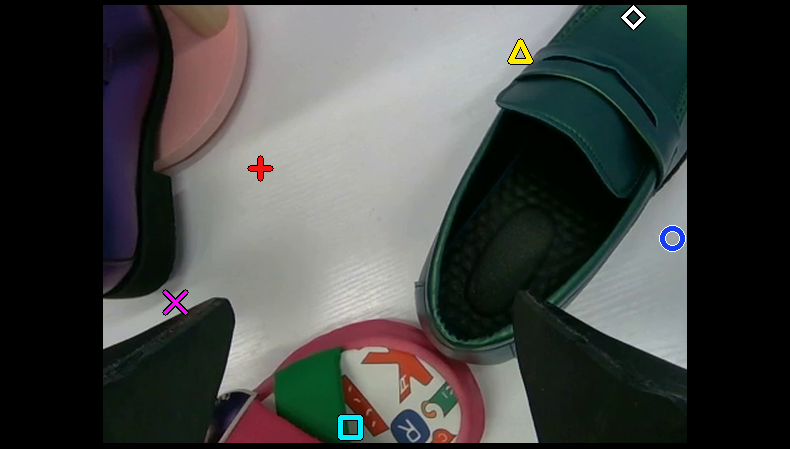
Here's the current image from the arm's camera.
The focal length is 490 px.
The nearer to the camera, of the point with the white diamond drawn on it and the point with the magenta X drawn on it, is the point with the white diamond drawn on it.
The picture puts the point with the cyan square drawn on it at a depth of 28.6 centimeters.
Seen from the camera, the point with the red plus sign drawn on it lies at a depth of 35.9 centimeters.
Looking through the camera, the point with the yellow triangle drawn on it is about 33.1 centimeters away.
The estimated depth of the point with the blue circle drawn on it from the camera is 29.5 centimeters.
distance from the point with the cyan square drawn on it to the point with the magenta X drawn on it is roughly 16.7 centimeters
